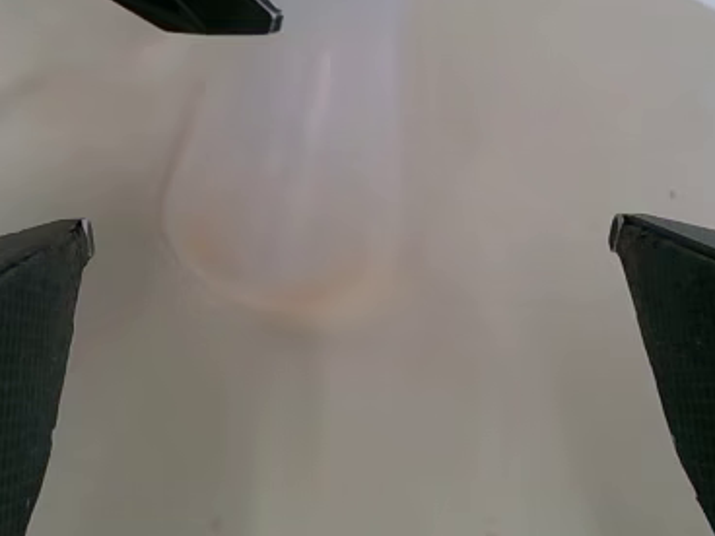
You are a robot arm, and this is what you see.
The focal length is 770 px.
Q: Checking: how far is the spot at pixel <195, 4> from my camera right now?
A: About 173 millimetres from the camera.
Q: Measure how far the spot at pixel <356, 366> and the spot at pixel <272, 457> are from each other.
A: Just about 41 millimetres.
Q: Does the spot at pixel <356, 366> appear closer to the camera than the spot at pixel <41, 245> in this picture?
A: No.
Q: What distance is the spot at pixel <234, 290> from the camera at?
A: It's 249 millimetres away.
